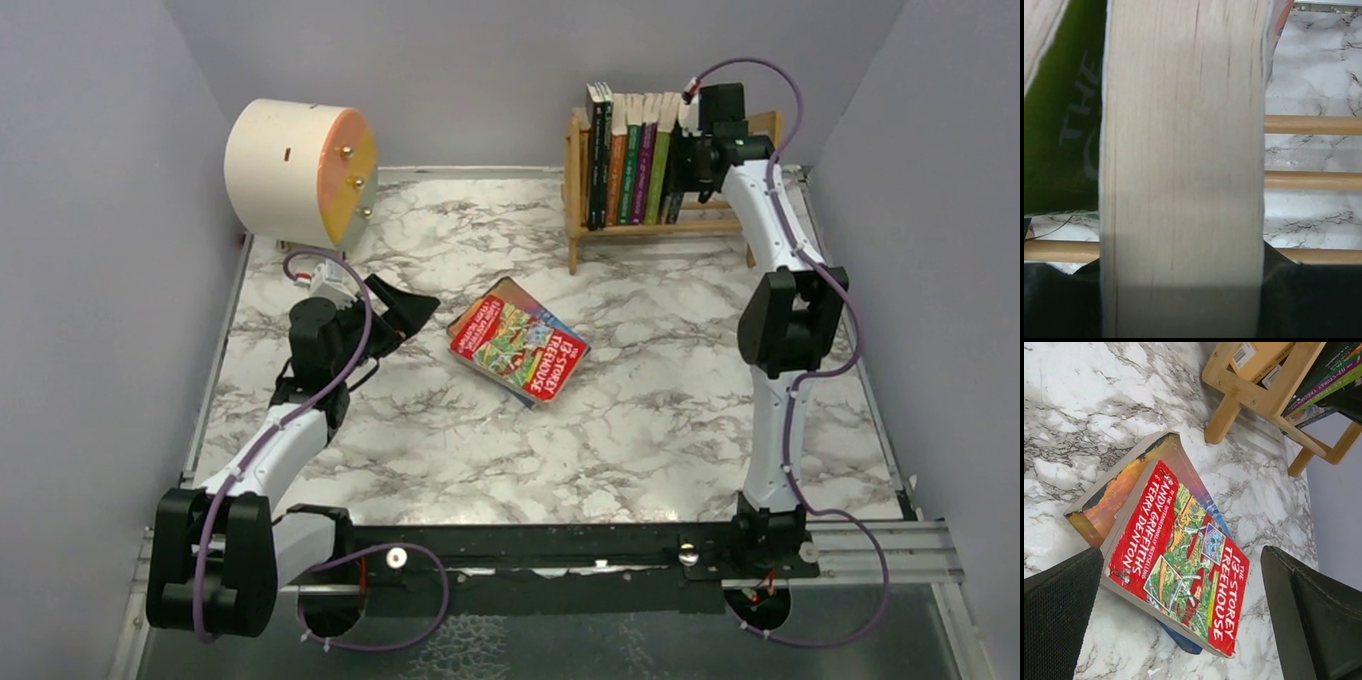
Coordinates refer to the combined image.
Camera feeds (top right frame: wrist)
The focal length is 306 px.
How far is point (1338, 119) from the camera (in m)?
0.24
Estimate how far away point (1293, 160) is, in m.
0.29
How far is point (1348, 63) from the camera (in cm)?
28.0
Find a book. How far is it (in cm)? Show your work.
Location: (1184, 141)
Edges: (1100, 166), (1263, 171)
Span in pixels = √((1263 - 1100)² + (171 - 166)²) = 163 px
Physical span ≈ 3.2 cm
Depth = focal length · physical span / span in pixels = 306 · 3.2 / 163 = 6.0 cm
